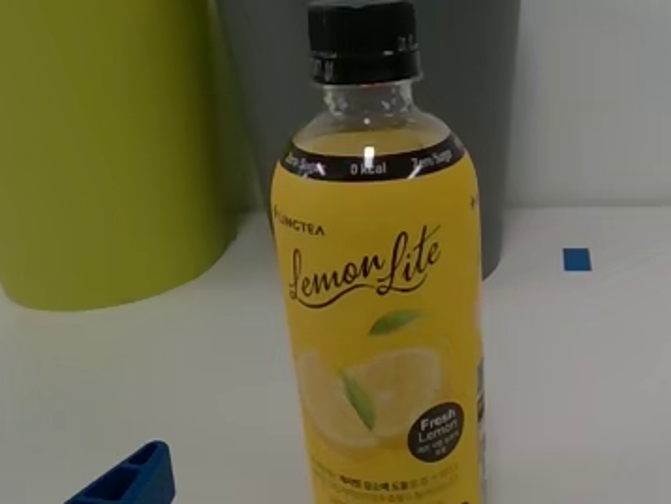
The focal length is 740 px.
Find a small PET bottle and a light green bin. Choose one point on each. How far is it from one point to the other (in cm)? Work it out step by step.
Small PET bottle: at (382, 316), depth ≈ 20.7 cm
Light green bin: at (98, 121), depth ≈ 43.4 cm
Gap across the image ≈ 20.8 cm
Depth gap = 43.4 − 20.7 = 22.7 cm
Straight-line distance = √(gap across the image² + depth gap²) = √(20.8² + 22.7²) = 30.8 cm
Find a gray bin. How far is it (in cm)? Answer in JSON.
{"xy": [470, 53], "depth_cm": 41.2}
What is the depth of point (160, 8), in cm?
43.6
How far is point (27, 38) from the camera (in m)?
0.397
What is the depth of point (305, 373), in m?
0.227
